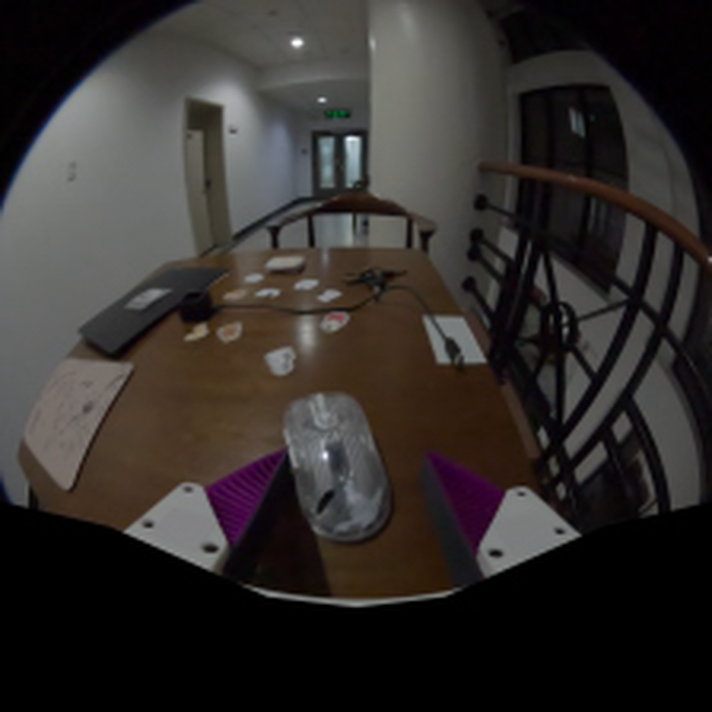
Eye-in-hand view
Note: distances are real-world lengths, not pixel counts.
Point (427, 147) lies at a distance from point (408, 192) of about 28.8 centimeters.
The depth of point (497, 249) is 109.5 centimeters.
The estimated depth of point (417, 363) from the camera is 29.8 centimeters.
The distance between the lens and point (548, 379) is 187.7 centimeters.
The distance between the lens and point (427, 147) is 107.4 centimeters.
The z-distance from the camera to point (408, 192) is 129.1 centimeters.
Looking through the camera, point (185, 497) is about 8.6 centimeters away.
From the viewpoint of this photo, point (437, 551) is 14.4 centimeters away.
